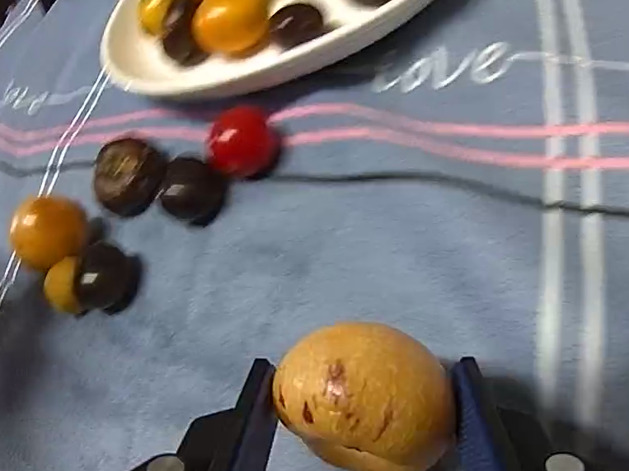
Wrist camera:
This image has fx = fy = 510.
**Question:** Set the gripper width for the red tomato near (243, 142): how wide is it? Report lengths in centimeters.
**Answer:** 3.2 centimetres

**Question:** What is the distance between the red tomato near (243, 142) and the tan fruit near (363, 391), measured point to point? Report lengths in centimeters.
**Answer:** 14.3 centimetres

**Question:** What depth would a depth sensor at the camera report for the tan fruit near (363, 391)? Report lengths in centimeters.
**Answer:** 9.8 centimetres

